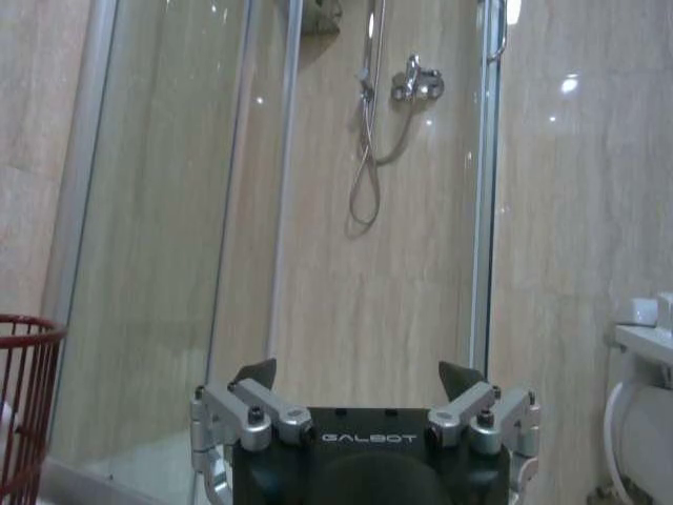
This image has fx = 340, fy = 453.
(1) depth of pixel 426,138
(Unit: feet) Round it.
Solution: 5 feet.
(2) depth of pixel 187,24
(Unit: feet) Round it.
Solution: 2 feet.
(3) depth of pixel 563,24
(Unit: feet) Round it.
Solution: 4 feet.
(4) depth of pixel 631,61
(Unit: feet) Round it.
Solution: 4 feet.
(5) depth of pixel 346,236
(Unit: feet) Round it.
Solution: 5 feet.
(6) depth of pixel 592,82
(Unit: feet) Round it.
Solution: 4 feet.
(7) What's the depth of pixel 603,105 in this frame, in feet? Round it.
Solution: 4 feet.
